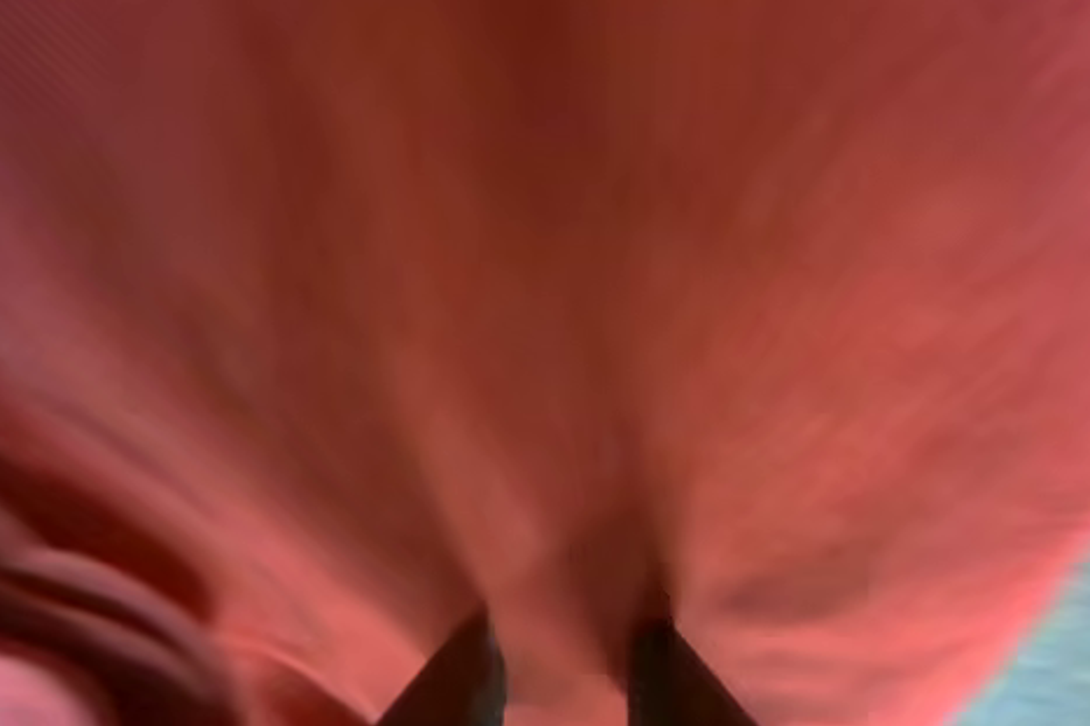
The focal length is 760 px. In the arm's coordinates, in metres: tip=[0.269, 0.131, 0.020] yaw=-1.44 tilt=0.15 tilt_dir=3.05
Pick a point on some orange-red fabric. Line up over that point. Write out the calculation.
Orange-red fabric: at (411, 292)
Going straight down, the gripper lands at: (569, 498)
Gap right in the image ≈ -0.022 m
Gap up in the image ≈ 0.034 m
Image right, in the arm's axes = (cos(yaw), sin(yaw)) = (cos(-1.44), sin(-1.44)) = (0.130, -0.991)
Image up, in the arm's axes = (-sin(yaw), cos(yaw)) = (0.991, 0.130)
Move = gap right × image right + gap up × image up = -0.022 × (0.130, -0.991) + 0.034 × (0.991, 0.130) = (0.031, 0.026) m
New position = tip + move = (0.269, 0.131) + (0.031, 0.026) = (0.300, 0.157) m
Distance to move = √(0.031² + 0.026²) = 0.040 m
Lined up before the move (within 0.02 m)? 0.040 ≥ 0.02, so no
